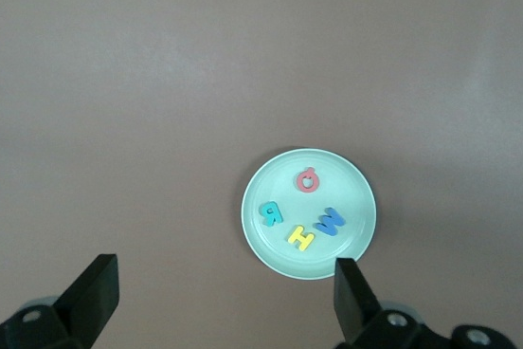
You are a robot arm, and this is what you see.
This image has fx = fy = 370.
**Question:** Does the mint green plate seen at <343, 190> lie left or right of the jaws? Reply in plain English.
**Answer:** right

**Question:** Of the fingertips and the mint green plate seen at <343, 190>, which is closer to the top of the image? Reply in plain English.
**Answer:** The mint green plate seen at <343, 190> is nearer the top of the image than the fingertips.

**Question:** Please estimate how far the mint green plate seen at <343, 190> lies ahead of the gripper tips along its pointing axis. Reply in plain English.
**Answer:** About 39.0 cm.

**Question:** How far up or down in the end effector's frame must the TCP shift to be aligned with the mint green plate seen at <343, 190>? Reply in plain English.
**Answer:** Move the gripper 5.3 cm down.

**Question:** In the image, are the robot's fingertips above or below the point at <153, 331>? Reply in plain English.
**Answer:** In the image, the robot's fingertips are above the point at <153, 331>.

